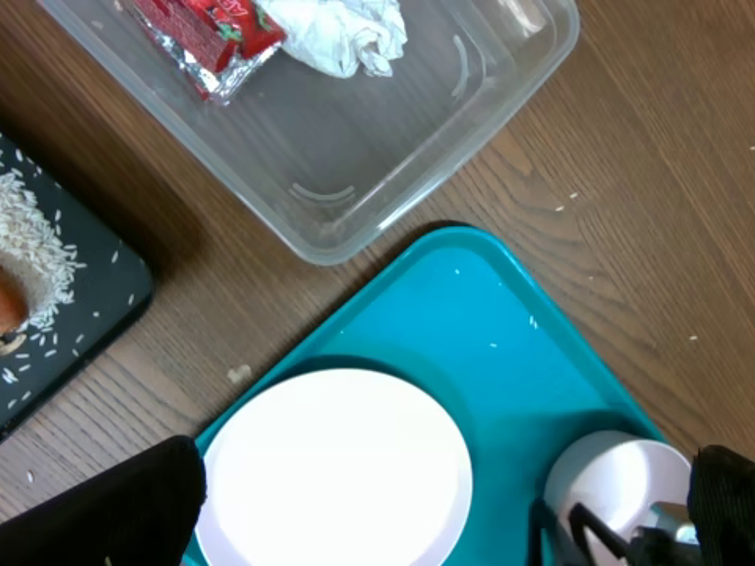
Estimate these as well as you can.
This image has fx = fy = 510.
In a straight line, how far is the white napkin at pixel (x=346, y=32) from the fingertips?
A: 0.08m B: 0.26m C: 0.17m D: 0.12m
B
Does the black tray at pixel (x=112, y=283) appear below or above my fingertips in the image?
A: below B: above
B
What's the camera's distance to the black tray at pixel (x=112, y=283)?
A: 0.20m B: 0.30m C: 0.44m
B
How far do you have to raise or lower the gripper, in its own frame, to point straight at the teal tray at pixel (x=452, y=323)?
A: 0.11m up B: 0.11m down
B
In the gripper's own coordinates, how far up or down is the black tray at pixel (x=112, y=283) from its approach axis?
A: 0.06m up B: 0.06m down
B
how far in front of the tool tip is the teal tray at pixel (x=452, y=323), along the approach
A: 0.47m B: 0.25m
B
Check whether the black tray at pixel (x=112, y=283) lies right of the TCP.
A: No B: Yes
A
